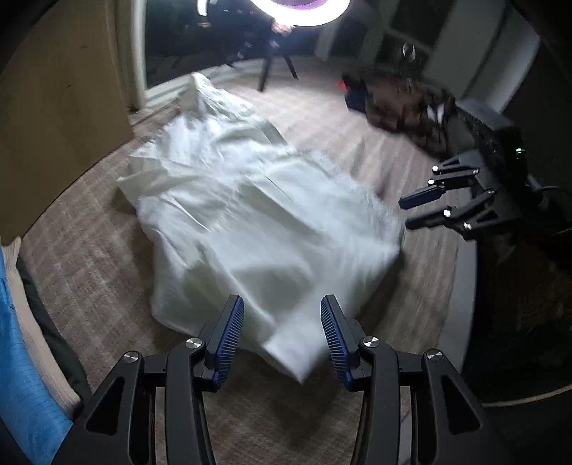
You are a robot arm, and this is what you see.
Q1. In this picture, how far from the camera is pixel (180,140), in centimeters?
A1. 29.2 cm

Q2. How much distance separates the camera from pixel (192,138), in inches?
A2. 11.8 in

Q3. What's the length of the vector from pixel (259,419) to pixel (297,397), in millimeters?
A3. 44 mm

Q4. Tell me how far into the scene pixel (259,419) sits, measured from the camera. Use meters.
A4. 0.154 m

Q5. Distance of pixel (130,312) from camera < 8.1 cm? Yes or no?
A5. no

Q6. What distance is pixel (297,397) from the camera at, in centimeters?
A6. 17.3 cm

